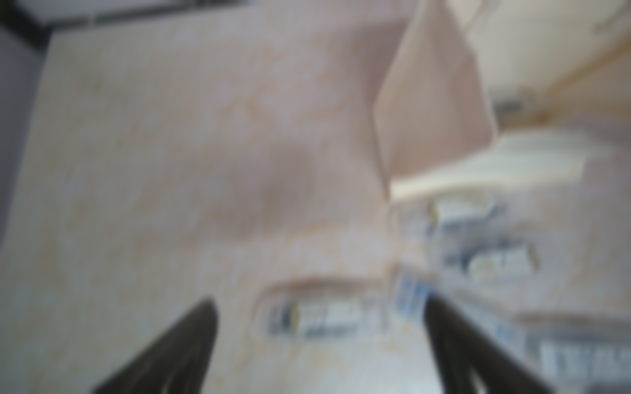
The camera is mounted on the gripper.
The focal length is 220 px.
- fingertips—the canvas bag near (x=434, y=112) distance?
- 16.0 cm
